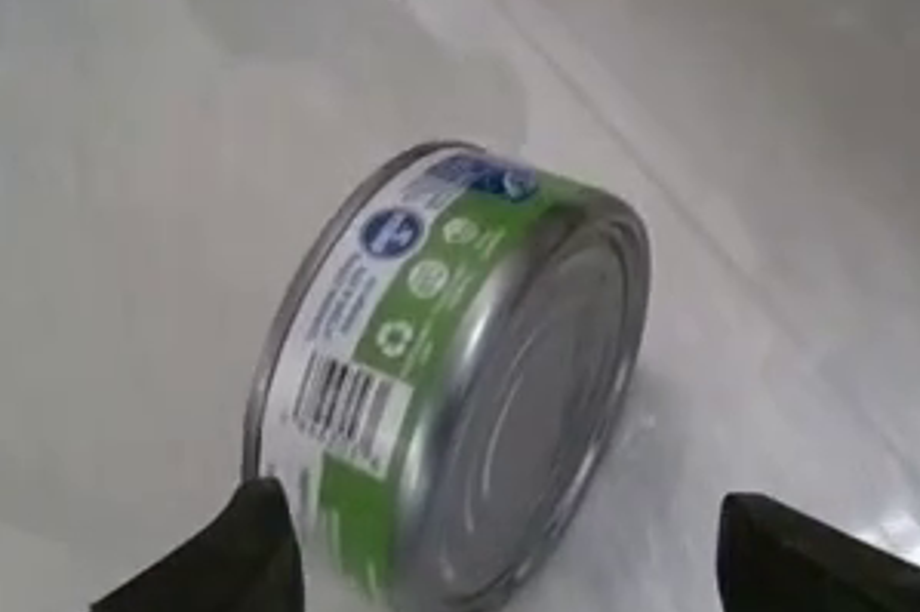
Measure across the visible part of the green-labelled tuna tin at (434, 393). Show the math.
Physical size ≈ 6.4 cm
Edges: (348, 575), (538, 174)
Size in pixels = √((538 − 348)² + (575 − 174)²) = 444 px
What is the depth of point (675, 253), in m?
0.226
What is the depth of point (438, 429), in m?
0.130
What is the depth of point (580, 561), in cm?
20.6
